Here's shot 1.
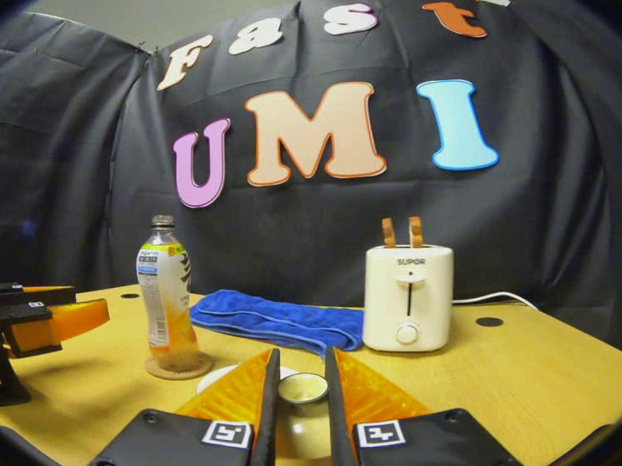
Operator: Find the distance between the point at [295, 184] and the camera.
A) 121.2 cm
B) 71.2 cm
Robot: B)
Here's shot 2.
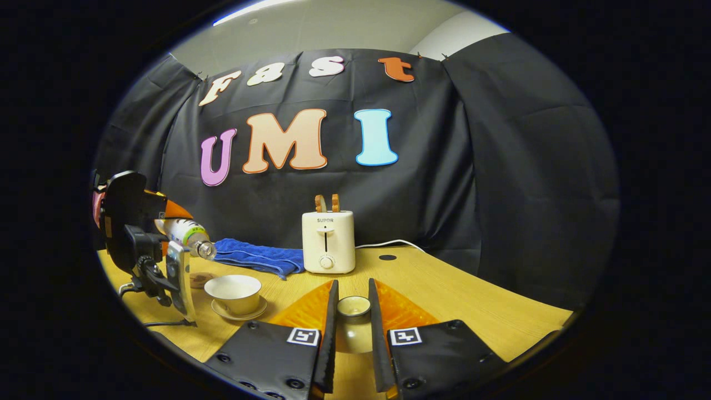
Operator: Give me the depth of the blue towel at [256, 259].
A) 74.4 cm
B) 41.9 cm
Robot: B)
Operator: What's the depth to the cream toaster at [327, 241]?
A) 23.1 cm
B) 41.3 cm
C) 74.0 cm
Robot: B)
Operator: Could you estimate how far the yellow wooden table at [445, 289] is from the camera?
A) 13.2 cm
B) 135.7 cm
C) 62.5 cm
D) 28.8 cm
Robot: D)
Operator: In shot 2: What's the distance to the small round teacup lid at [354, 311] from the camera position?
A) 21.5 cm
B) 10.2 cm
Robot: B)
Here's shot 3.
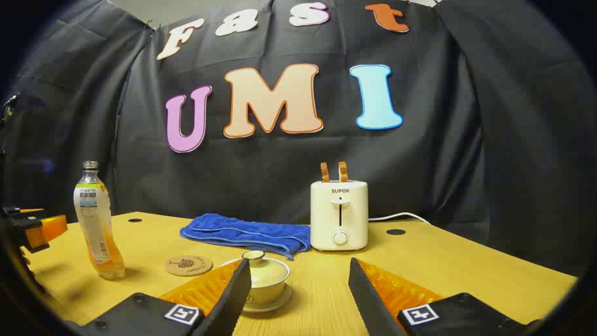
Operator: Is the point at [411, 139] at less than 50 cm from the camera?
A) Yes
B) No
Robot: B)
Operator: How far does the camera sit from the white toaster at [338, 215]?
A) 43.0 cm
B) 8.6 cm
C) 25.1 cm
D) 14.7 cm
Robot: A)
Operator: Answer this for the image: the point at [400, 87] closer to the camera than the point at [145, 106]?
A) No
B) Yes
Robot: B)
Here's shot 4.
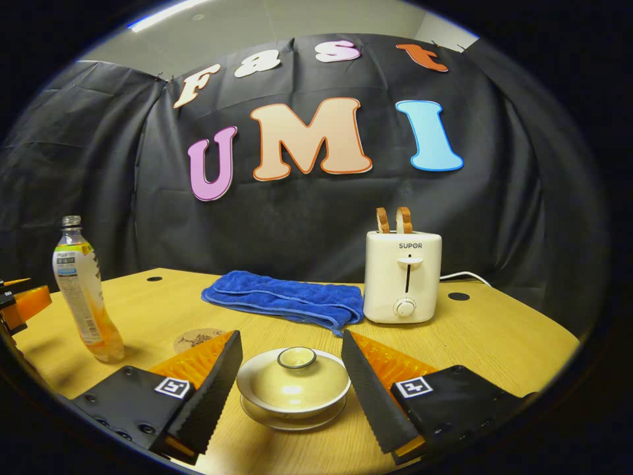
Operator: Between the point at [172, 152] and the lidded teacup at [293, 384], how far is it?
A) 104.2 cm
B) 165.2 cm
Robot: A)
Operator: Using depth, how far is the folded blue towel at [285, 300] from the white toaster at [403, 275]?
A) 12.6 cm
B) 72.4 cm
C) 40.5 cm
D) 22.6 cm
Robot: D)
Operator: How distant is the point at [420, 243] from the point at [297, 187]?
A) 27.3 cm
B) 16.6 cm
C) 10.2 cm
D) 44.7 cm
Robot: D)
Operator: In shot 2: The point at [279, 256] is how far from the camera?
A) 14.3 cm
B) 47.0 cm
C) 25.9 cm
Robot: B)
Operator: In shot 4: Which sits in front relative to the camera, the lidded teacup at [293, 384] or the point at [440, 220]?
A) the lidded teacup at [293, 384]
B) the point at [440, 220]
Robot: A)
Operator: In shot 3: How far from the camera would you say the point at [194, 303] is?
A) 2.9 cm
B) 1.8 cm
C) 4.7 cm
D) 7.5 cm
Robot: D)
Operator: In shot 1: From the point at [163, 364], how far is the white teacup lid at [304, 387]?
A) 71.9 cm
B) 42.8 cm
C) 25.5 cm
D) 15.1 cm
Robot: C)
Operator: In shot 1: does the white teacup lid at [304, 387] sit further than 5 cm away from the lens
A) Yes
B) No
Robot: A)
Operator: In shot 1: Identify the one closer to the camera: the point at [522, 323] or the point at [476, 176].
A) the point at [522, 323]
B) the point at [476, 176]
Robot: A)
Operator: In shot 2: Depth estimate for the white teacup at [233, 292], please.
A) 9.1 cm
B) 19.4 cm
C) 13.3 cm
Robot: B)
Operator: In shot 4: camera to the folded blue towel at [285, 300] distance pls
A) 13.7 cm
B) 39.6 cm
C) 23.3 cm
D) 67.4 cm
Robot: B)
